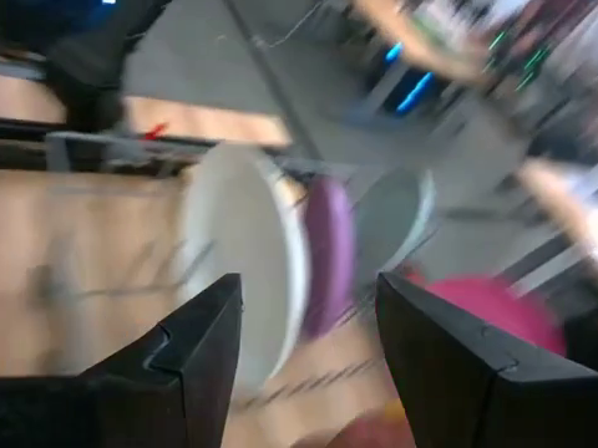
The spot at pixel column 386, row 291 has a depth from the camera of 9.8 cm.
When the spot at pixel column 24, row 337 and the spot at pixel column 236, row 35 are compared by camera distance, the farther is the spot at pixel column 236, row 35.
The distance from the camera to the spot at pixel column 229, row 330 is 8.6 cm.
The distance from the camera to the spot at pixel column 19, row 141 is 50.0 cm.
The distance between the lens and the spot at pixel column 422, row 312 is 8.1 cm.
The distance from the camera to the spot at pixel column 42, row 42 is 43.2 cm.
